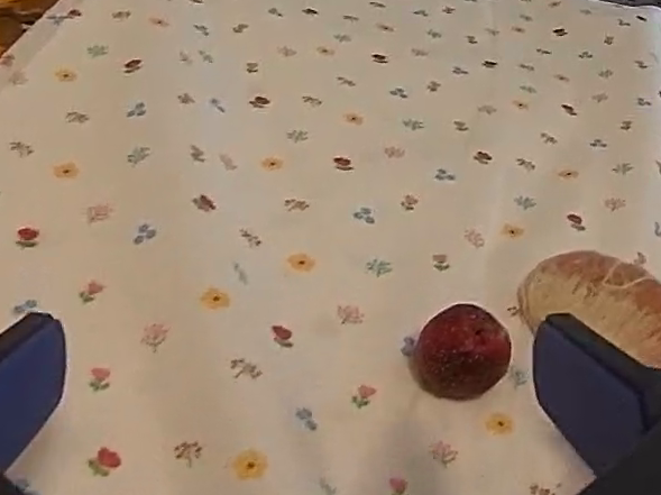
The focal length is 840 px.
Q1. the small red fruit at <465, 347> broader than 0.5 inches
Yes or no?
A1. yes

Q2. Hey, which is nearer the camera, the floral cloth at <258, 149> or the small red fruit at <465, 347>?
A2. the small red fruit

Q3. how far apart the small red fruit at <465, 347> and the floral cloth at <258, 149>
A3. 4.5 inches

